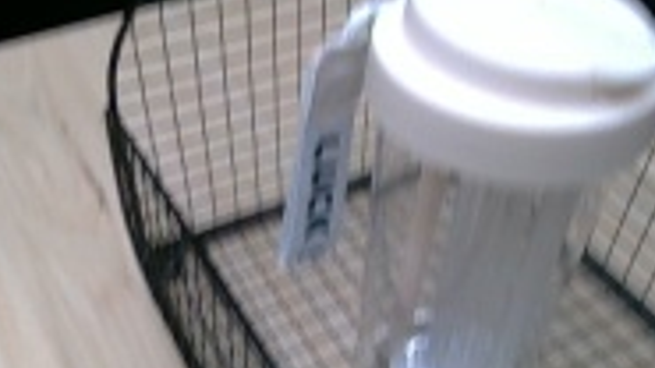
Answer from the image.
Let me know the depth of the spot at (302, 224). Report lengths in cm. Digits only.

29.8

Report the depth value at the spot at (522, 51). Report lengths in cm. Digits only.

20.4

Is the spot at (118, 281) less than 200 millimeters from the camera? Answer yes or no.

No

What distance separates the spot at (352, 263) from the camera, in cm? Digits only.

39.6

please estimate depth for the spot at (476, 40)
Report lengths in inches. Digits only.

8.1

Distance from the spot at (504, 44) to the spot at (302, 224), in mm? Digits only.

119

